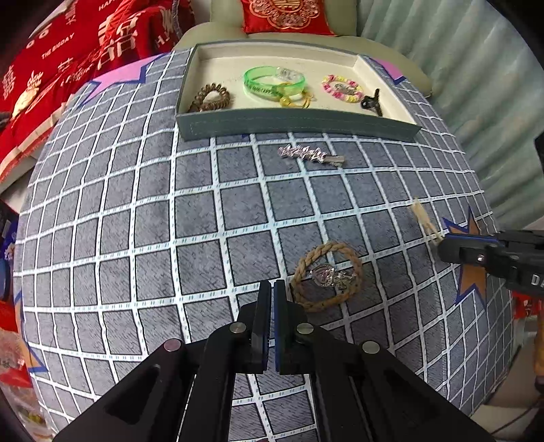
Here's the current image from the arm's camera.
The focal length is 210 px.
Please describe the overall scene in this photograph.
A table covered with a dark grey and white checked cloth holds a few small accessories, and a shallow tray containing bracelets and similar items sits at the far side. Black robotic gripper parts extend into view from the bottom and the right. Red patterned fabric and a green seat with a red cushion are visible in the background.
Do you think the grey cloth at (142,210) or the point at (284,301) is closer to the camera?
The point at (284,301).
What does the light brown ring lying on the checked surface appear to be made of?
It appears to be made of braided or twisted cord.
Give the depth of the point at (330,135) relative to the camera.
About 204 millimeters.
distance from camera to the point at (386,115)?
About 239 millimeters.
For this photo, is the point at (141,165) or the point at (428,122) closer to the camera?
The point at (141,165).
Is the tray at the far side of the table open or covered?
Open, with no lid
